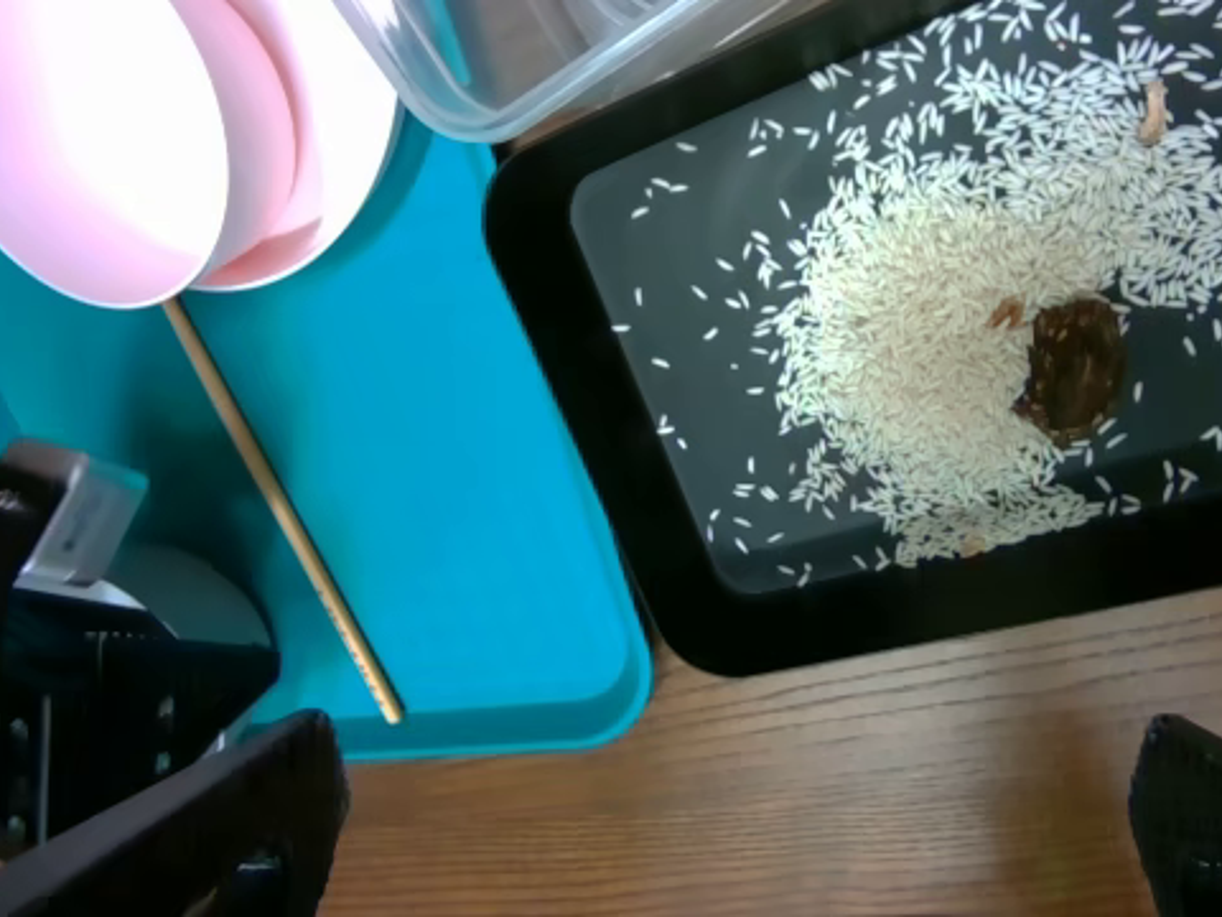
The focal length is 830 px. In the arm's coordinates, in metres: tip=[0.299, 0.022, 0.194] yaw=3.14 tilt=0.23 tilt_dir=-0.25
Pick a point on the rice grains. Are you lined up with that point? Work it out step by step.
Rice grains: pixel (907, 383)
Where the gripper would land: (868, 347)
Offset right in the picture: about 0.014 m
Offset up in the picture: about -0.011 m
Picture right, in the arm's axes = (cos(yaw), sin(yaw)) = (cos(3.14), sin(3.14)) = (-1.000, 0.002)
Picture up, in the arm's axes = (-sin(yaw), cos(yaw)) = (-0.002, -1.000)
Move = offset right * picture right + offset up * picture up = 0.014 * (-1.000, 0.002) + (-0.011) * (-0.002, -1.000) = (-0.014, 0.011) m
Goal = tip + move = (0.299, 0.022) + (-0.014, 0.011) = (0.285, 0.033) m
Length of the move = sqrt((-0.014)^2 + 0.011^2) = 0.018 m
Lined up (within 0.02 m)? 0.018 < 0.02, so yes
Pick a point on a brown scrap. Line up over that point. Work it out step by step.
Brown scrap: pixel (1075, 365)
Where the gripper would land: (868, 347)
Offset right in the picture: about 0.062 m
Offset up in the picture: about 0.003 m
Picture right, in the arm's axes = (cos(yaw), sin(yaw)) = (cos(3.14), sin(3.14)) = (-1.000, 0.002)
Picture up, in the arm's axes = (-sin(yaw), cos(yaw)) = (-0.002, -1.000)
Move = offset right * picture right + offset up * picture up = 0.062 * (-1.000, 0.002) + 0.003 * (-0.002, -1.000) = (-0.062, -0.003) m
Goal = tip + move = (0.299, 0.022) + (-0.062, -0.003) = (0.237, 0.019) m
Length of the move = sqrt((-0.062)^2 + (-0.003)^2) = 0.062 m
Lined up to begin with (within 0.02 m)? 0.062 >= 0.02, so no
